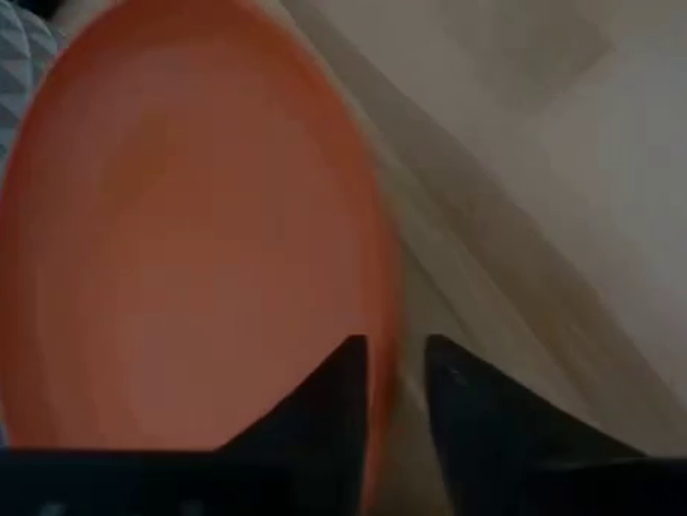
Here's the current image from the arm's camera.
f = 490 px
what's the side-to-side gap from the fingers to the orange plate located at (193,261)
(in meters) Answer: For the orange plate located at (193,261): 0.074 m left.
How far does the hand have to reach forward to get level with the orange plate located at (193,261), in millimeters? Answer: Close to 78 mm.
